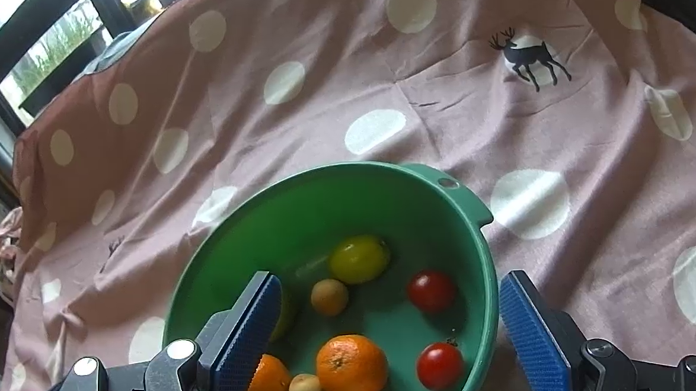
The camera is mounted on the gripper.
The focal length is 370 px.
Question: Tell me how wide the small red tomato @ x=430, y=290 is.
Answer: Roughly 30 mm

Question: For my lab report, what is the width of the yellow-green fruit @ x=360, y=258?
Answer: Roughly 45 mm

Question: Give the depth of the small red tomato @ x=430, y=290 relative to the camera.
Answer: Roughly 224 mm

